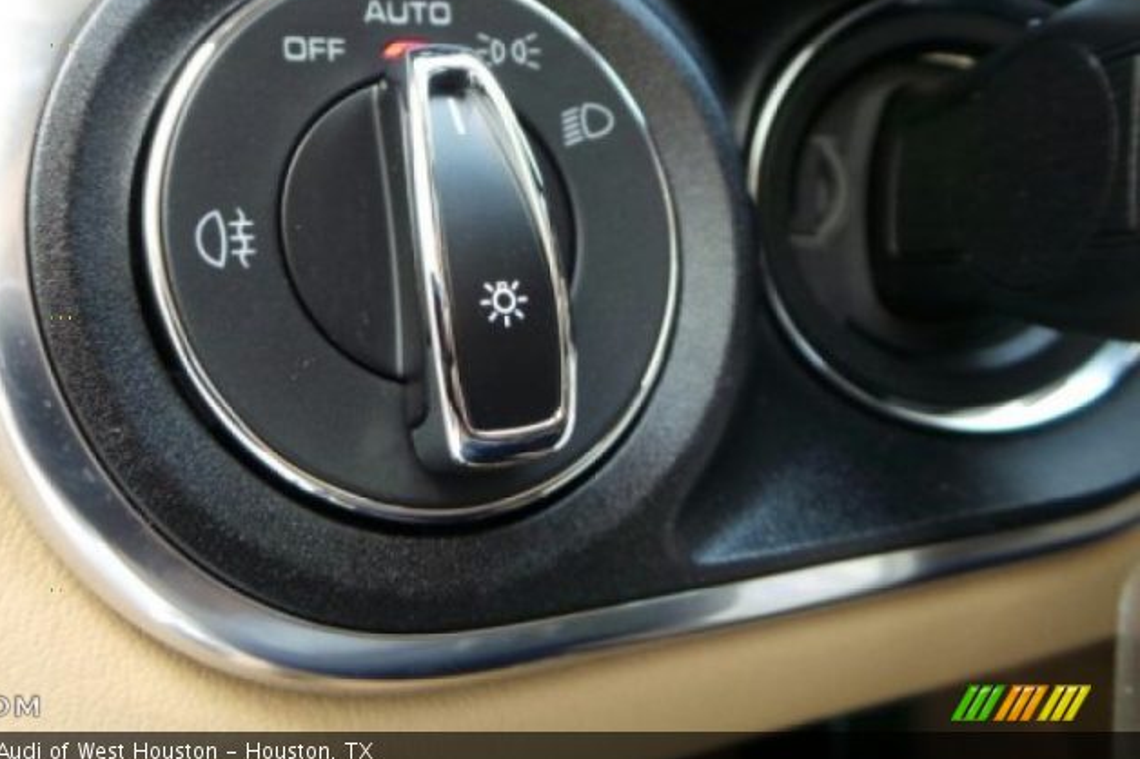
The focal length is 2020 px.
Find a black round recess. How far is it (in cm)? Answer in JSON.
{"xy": [164, 396], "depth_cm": 20.0}
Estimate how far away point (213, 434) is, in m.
0.202
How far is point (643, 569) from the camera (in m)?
0.217
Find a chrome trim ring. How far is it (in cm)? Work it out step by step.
Pixel: (178, 322)
Edge pixels: (233, 17), (511, 507)
Apparent size = √((511 − 233)² + (507 − 17)²) = 563 px
Actual size ≈ 5.7 cm
Depth = focal length × actual size / apparent size = 2020 × 5.7 / 563 = 20.5 cm
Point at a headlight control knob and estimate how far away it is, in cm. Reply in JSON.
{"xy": [409, 242], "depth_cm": 20.4}
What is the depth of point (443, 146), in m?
0.200
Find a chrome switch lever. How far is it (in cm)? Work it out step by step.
Pixel: (480, 266)
Edge pixels: (443, 48), (512, 462)
Apparent size = √((512 − 443)² + (462 − 48)²) = 420 px
Actual size ≈ 4.1 cm
Depth = focal length × actual size / apparent size = 2020 × 4.1 / 420 = 19.7 cm
